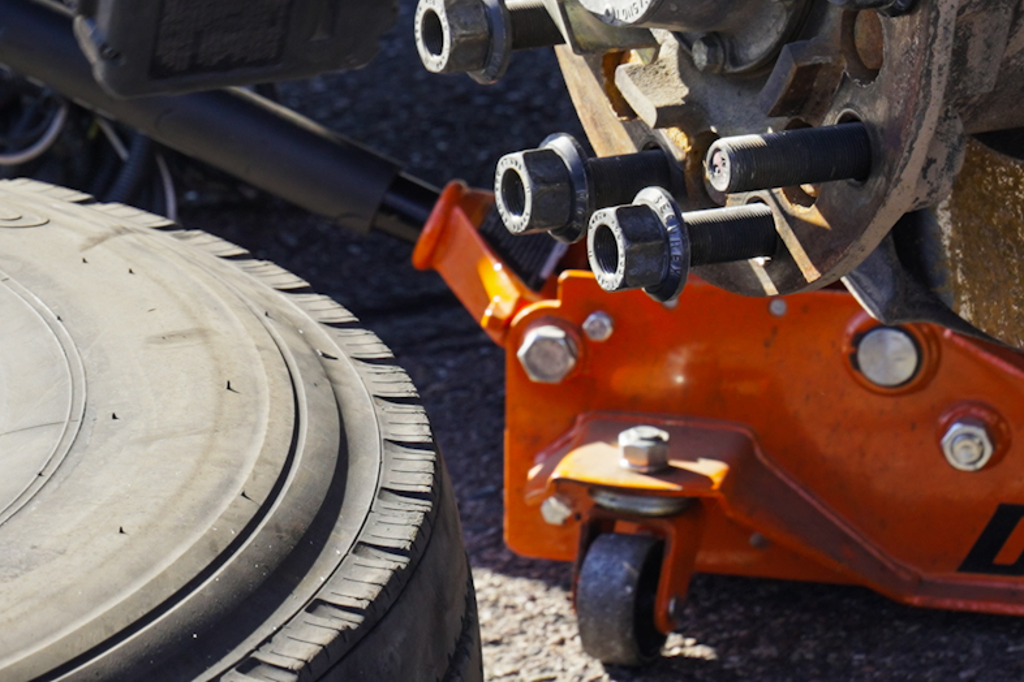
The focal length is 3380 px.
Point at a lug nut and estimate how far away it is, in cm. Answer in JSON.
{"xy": [572, 185], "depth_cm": 123.6}
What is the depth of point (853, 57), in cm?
118.8
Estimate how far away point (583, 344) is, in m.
1.596
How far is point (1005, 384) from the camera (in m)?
1.534
